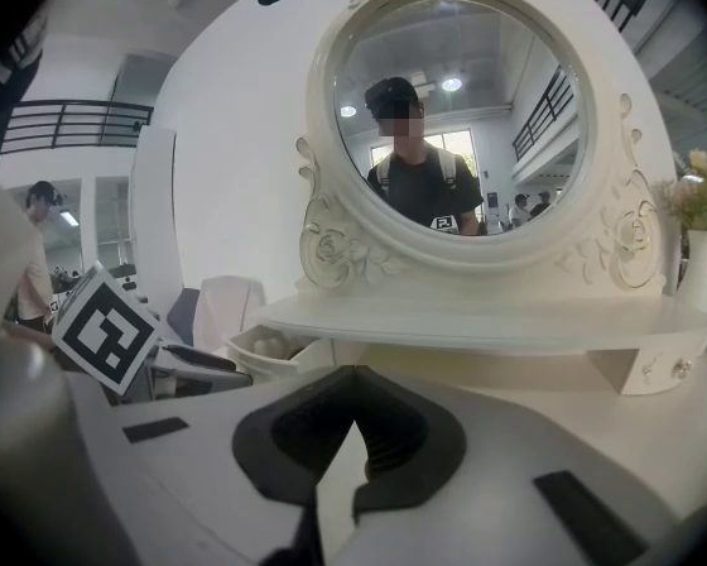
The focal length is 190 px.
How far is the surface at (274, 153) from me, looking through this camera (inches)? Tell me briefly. The camera sees the surface at (274, 153) at a depth of 14.7in.
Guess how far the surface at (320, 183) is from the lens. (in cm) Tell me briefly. The surface at (320, 183) is at a depth of 32.4cm.
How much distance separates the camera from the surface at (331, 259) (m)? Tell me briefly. Seen from the camera, the surface at (331, 259) lies at a depth of 0.343m.
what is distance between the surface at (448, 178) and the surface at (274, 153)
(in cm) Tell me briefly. The straight-line distance between the surface at (448, 178) and the surface at (274, 153) is 38.3cm.
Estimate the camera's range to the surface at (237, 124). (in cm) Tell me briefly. The camera sees the surface at (237, 124) at a depth of 42.2cm.
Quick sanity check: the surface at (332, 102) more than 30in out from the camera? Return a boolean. false
